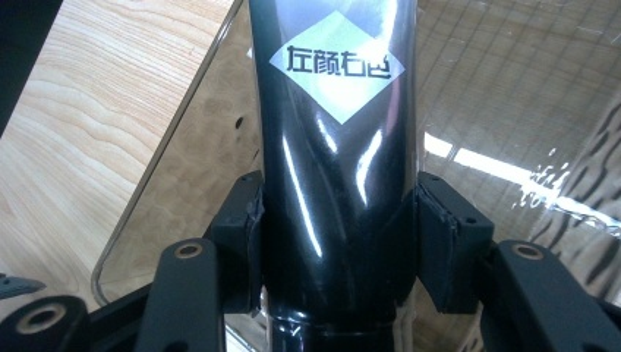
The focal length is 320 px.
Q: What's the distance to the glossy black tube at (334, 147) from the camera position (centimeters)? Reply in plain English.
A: I'd say 7.5 cm.
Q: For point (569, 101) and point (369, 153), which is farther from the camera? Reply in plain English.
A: Point (569, 101) sits farther back.
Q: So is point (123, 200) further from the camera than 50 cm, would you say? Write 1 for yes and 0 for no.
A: 0
